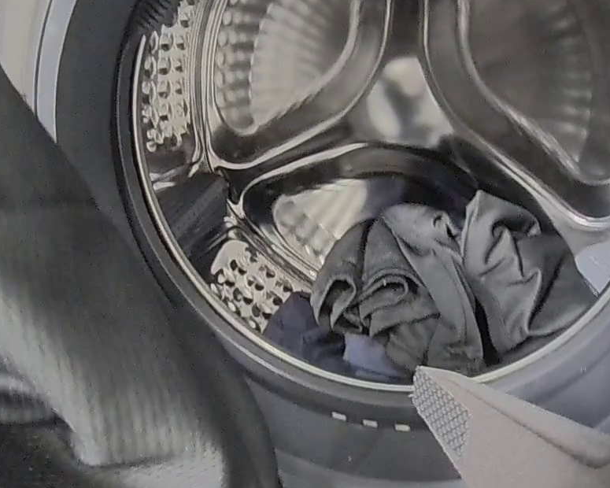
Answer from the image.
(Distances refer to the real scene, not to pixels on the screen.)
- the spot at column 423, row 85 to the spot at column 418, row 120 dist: 3.4 cm
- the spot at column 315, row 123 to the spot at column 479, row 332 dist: 26.4 cm
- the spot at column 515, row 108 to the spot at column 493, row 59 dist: 4.9 cm
